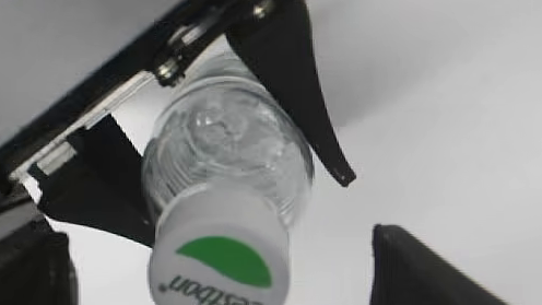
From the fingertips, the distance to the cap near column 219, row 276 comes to 0.5 in.
